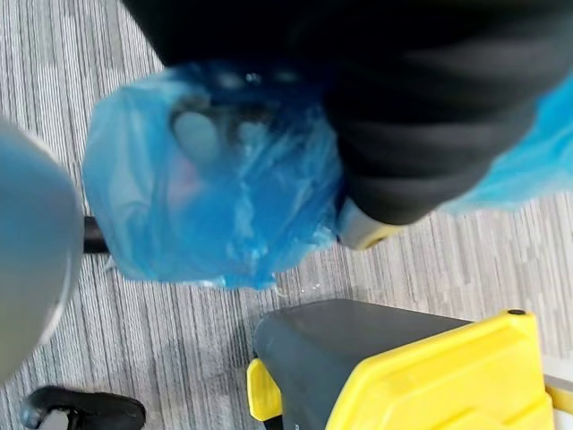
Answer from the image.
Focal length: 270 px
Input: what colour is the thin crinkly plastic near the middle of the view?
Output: translucent blue
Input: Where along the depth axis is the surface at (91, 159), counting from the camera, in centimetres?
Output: 7.5
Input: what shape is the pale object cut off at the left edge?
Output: It has a rounded, curved outline on the side that's in view.
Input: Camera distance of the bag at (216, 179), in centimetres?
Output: 7.9
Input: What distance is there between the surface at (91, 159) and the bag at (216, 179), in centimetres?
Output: 3.3
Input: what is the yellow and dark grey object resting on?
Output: It's on the grey striped carpet floor.
